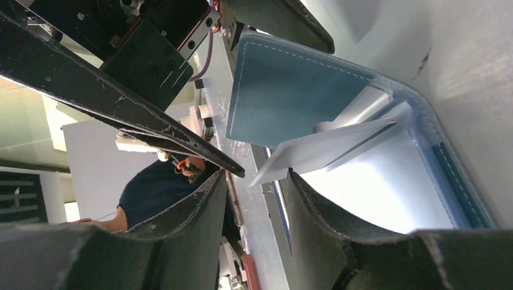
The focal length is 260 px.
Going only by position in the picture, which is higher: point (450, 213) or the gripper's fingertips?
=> the gripper's fingertips
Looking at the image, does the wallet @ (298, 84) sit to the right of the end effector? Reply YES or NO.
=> YES
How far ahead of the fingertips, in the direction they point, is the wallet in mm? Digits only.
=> 17
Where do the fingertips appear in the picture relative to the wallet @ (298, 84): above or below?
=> below
